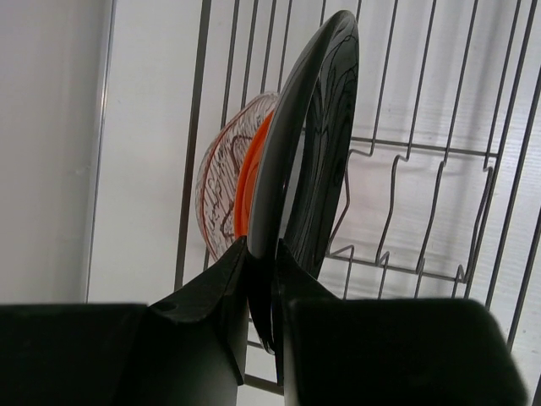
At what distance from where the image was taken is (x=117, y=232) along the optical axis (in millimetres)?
387

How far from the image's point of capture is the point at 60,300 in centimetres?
42.2

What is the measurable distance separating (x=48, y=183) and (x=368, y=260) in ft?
1.201

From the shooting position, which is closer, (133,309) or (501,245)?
(133,309)

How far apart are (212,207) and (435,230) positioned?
0.213 metres

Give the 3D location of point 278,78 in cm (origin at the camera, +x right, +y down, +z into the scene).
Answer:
(0.5, -12.7, 32.3)

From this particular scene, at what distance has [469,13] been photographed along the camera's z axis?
28.0 cm

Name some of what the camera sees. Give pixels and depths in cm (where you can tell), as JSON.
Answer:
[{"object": "orange plate", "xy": [250, 165], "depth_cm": 19.4}, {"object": "black plate", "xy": [315, 126]}, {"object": "dish rack", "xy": [198, 85], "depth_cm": 34.5}]

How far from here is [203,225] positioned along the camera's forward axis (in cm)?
21.5

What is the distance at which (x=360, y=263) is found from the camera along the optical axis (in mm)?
321

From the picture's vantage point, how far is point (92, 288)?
1.325 ft

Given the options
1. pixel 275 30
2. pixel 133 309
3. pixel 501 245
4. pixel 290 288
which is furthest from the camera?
pixel 275 30

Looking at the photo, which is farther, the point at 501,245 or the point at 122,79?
the point at 122,79

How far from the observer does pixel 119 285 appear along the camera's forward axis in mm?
394

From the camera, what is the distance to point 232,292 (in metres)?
0.084

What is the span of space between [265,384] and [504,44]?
1.308 ft

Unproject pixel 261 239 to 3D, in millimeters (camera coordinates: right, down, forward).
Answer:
(-3, 9, 90)

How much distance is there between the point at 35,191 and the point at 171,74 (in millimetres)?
200
